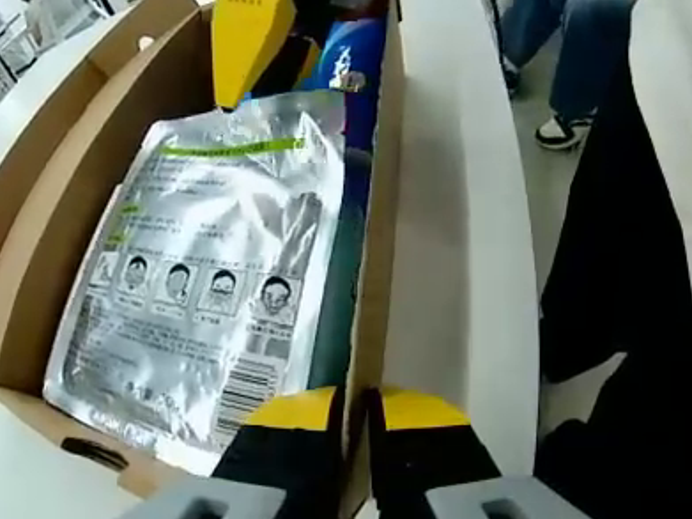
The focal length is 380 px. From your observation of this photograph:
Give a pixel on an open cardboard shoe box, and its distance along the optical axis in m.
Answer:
(46, 220), 0.140 m

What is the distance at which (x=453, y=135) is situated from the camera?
9.28 inches

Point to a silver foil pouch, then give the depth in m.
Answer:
(204, 275), 0.138 m

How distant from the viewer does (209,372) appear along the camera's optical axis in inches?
4.77

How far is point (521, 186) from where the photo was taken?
0.207 metres

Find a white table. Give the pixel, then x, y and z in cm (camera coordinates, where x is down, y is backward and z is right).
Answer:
(462, 186), at (-4.3, -21.6, 7.0)

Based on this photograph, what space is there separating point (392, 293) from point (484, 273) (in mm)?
50

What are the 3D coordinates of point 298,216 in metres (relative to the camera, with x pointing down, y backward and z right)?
(-0.016, -0.144, -0.018)

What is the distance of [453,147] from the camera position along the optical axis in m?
0.231

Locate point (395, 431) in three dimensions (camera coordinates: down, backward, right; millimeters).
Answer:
(43, -87, 12)

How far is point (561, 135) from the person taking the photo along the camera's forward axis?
105.5cm

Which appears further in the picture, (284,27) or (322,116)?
(322,116)

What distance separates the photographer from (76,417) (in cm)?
11.8

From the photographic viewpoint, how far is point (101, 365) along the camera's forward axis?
124mm

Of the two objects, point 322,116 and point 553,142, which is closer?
point 322,116

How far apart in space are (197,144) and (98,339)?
0.335 ft

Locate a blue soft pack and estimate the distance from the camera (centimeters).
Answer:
(356, 61), 19.3 centimeters

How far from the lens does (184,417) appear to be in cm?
11.6

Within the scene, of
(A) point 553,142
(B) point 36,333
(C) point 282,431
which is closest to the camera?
(C) point 282,431

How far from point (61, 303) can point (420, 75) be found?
0.293 meters

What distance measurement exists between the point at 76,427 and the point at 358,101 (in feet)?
0.657
